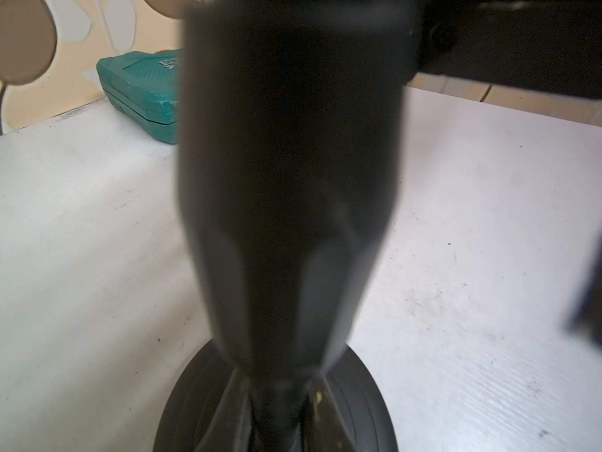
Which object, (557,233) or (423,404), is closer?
(423,404)

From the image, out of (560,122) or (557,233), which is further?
(560,122)

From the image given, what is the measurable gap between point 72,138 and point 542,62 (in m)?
0.422

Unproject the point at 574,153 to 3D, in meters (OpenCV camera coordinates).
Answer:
(0.323, -0.081, 0.332)

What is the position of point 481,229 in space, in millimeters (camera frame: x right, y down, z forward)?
(156, 3, 235)

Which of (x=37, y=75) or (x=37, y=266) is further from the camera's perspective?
(x=37, y=75)

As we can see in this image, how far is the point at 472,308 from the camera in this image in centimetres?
18.4

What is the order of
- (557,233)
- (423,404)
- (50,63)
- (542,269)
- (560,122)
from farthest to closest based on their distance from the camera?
1. (560,122)
2. (50,63)
3. (557,233)
4. (542,269)
5. (423,404)

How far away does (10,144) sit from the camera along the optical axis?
278 millimetres

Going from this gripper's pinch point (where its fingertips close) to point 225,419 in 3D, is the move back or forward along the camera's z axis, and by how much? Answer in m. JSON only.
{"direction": "back", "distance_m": 0.033}

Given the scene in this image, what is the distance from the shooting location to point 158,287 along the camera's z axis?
17.2 centimetres

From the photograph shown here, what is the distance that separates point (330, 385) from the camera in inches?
5.40

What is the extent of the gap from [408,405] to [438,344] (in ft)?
0.137

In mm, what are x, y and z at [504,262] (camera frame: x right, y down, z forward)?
(158, 27, 213)

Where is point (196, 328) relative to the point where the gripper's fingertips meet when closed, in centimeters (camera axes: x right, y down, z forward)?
(-5.9, 1.2, 6.2)

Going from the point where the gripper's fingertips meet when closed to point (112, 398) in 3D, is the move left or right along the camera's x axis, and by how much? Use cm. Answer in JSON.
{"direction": "left", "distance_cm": 9.5}

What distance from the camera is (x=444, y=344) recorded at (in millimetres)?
166

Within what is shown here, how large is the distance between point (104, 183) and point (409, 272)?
0.980 ft

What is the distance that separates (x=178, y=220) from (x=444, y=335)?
0.218m

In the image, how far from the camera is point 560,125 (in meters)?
0.381

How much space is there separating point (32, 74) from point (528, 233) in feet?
1.993

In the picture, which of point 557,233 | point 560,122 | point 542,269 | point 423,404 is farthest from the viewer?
point 560,122

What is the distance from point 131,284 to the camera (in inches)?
6.78

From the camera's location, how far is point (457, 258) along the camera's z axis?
8.34 inches

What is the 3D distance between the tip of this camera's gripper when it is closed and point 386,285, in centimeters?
11.9

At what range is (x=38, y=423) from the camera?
0.117 metres

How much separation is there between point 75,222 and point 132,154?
10.5 cm
